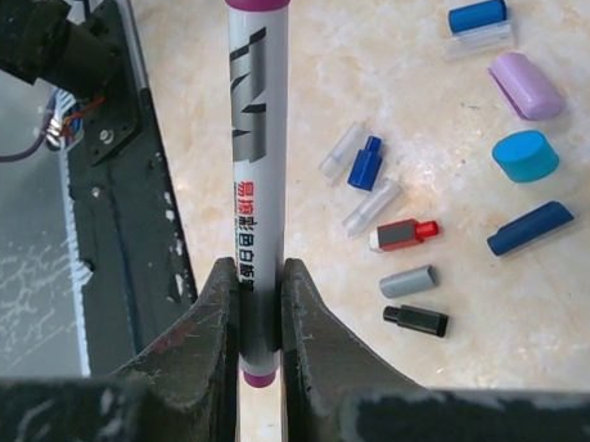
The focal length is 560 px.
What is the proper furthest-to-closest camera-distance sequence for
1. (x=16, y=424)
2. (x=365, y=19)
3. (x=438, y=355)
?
(x=365, y=19), (x=438, y=355), (x=16, y=424)

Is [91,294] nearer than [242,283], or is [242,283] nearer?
[242,283]

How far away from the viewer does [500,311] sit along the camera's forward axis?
0.949ft

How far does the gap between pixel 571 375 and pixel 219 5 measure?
1.313 feet

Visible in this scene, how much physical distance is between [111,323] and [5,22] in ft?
0.854

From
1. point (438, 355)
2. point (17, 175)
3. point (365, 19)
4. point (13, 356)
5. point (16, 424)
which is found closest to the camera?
point (16, 424)

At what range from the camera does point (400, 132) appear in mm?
350

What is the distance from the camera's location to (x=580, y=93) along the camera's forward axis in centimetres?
29.3

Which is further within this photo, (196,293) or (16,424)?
(196,293)

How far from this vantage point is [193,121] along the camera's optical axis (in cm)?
46.8

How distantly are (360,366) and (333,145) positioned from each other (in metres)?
0.306

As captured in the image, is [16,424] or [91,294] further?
[91,294]

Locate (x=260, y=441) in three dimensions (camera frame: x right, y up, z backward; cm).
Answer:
(-2.2, -13.7, -35.1)

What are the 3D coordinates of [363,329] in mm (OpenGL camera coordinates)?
(40, -63, -331)

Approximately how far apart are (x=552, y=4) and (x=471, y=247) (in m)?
0.147

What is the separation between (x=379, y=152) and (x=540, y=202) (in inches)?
4.06

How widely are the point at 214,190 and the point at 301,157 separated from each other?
0.082 metres

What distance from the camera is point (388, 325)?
322mm

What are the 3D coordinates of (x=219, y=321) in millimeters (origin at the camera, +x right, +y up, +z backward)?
(-13, -18, -99)

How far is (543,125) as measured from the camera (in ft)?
0.984

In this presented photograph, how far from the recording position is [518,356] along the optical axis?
27.9cm

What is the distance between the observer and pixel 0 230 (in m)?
0.594

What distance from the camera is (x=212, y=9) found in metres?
0.494
